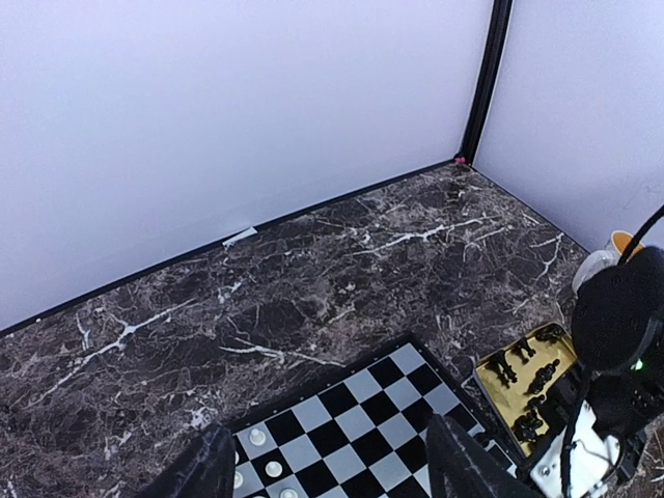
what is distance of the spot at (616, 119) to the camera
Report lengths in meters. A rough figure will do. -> roughly 0.48 m
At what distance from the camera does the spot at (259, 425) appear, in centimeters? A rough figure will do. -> roughly 33 cm
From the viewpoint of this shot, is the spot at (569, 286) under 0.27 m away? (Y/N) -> N
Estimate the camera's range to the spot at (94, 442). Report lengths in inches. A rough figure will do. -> roughly 12 in
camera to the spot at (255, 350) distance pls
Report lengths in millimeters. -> roughly 411 mm
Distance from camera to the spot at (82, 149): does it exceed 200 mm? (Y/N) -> Y
